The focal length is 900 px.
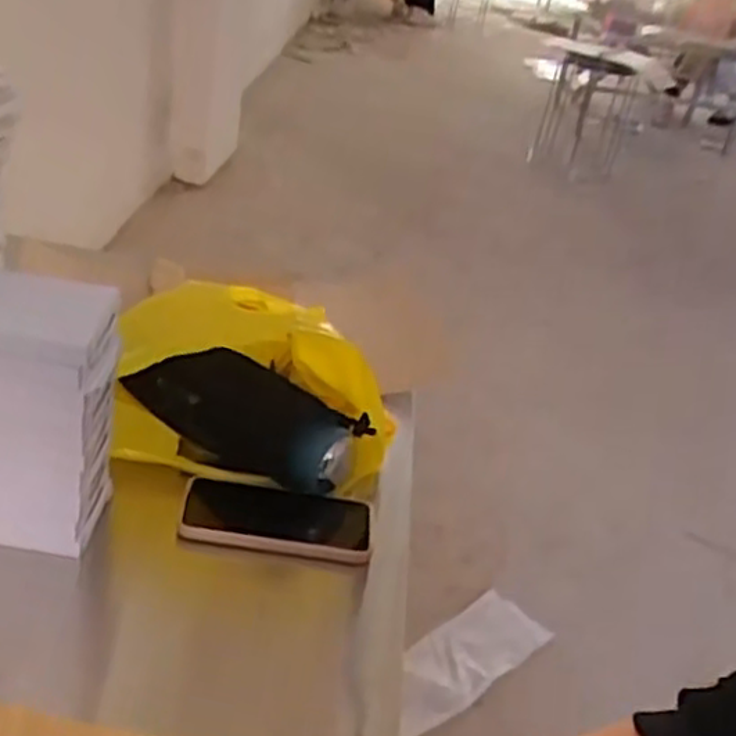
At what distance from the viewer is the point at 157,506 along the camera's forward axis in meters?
0.773

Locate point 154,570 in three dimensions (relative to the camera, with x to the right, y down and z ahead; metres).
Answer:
(-0.178, 0.169, 0.731)

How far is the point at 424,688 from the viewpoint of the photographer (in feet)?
4.208

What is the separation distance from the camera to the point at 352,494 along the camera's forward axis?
835mm

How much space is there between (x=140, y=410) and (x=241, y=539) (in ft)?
0.619

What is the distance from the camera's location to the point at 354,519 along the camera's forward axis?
82.9cm

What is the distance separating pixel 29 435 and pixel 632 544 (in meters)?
1.435

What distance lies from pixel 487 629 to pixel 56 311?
1011 mm

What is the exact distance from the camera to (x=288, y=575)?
74.1 cm

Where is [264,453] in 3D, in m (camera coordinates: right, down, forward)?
(-0.096, 0.080, 0.825)

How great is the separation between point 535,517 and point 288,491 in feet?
3.509

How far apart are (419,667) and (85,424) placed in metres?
0.841

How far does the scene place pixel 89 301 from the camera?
2.057ft

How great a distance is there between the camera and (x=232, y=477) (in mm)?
810

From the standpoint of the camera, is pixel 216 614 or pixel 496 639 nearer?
pixel 216 614

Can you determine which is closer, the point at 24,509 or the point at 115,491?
the point at 24,509

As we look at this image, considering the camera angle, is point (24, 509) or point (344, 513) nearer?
point (24, 509)

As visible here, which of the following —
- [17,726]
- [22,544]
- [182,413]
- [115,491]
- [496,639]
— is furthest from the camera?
[496,639]

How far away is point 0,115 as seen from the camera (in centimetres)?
69.1

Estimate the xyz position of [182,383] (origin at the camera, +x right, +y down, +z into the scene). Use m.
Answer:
(-0.175, 0.015, 0.837)

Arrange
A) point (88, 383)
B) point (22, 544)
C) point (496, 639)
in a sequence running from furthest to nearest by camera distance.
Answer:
1. point (496, 639)
2. point (22, 544)
3. point (88, 383)

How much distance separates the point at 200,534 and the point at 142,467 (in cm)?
9.9

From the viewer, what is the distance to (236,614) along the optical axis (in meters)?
0.720
